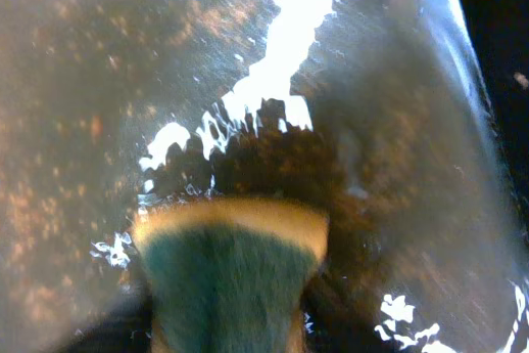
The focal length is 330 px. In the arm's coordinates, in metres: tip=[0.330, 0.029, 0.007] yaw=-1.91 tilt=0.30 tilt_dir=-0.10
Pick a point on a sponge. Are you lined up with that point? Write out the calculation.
Sponge: at (232, 251)
Where the gripper would land: (230, 289)
Offset right in the picture ≈ 0.001 m
Offset up in the picture ≈ 0.014 m
Picture right, in the arm's axes = (cos(yaw), sin(yaw)) = (cos(-1.91), sin(-1.91)) = (-0.333, -0.943)
Picture up, in the arm's axes = (-sin(yaw), cos(yaw)) = (0.943, -0.333)
Move = offset right * picture right + offset up * picture up = 0.001 * (-0.333, -0.943) + 0.014 * (0.943, -0.333) = (0.013, -0.006) m
Goal = tip + move = (0.330, 0.029) + (0.013, -0.006) = (0.343, 0.023) m
Length of the move = sqrt(0.013^2 + (-0.006)^2) = 0.014 m
Lined up (within 0.02 m)? 0.014 < 0.02, so yes
